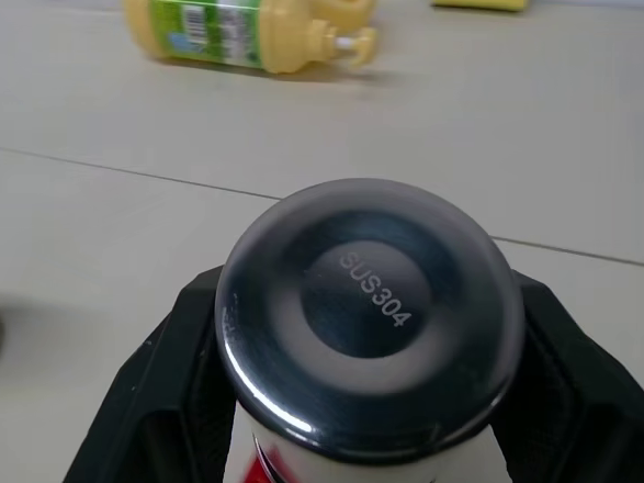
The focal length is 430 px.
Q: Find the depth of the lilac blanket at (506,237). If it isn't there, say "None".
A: None
Q: Give a pixel on the cup, and its distance along the optical axis in meters. If it isn't there, say "None".
A: (369,313), 0.064 m
